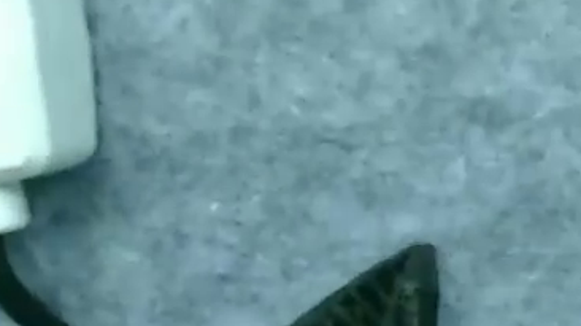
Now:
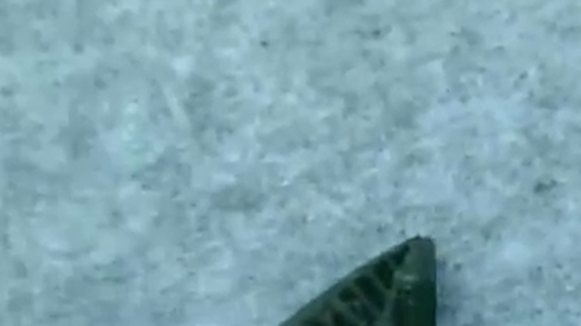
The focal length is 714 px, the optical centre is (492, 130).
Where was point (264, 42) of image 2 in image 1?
out of view
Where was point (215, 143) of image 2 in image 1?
[485, 50]
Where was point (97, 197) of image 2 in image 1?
[354, 59]
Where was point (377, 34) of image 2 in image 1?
out of view
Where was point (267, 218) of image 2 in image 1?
[507, 140]
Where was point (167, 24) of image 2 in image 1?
out of view
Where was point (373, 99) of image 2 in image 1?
out of view
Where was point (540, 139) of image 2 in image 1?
out of view
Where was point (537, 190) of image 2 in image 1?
out of view
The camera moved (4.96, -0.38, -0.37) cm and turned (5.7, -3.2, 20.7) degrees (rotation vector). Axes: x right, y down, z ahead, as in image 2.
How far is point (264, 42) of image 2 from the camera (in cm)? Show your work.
Same point in image 1: out of view, so can't triangulate
Depth by eye ≈ 12.2 cm
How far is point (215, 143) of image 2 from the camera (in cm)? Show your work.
Same point in image 1: (485, 50)
Lens distortion: small
With the camera's turn undone = (485, 50) rotated by (-5.7, 3.2, -20.7) degrees = (509, 120)
Shift in x = 509 - 215 = 294 px
Pixels from centre = 509 - 492 = 17 px
Depth = (focal length * move right - pixels from centre * move ahead) / shift = (714 * 4.96 - 17 * (-0.37)) / 294 = (3541.44 - (-6.29)) / 294 = 3547.73 / 294 = 12.1 cm
